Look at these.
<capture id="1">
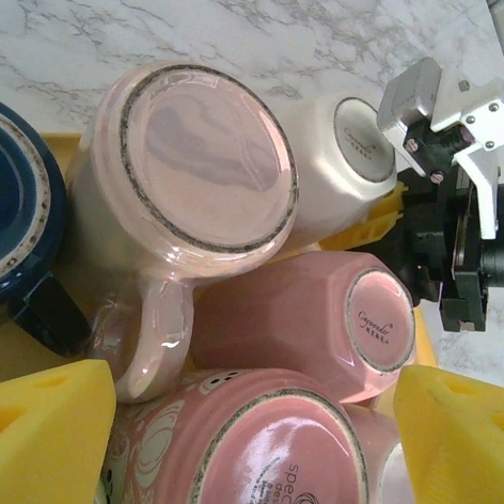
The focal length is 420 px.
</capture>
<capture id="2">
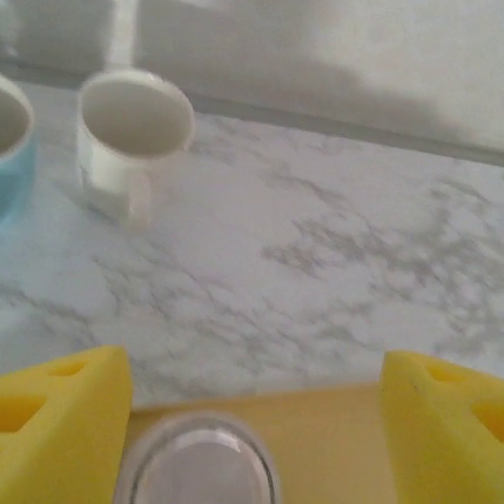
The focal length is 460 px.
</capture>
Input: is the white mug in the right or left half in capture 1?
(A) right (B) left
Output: (A)
